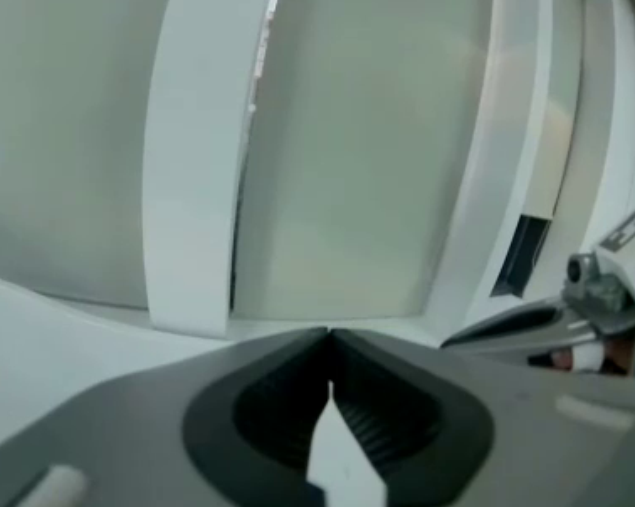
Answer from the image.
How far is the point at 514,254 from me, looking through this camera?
152.2 centimeters.

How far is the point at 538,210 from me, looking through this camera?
119.0 centimeters.

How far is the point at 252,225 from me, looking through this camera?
76.5 centimeters.

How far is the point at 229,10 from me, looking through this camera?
35.1 centimeters.

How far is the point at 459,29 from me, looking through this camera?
62.6 centimeters.

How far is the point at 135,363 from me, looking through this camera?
63.3 centimeters.

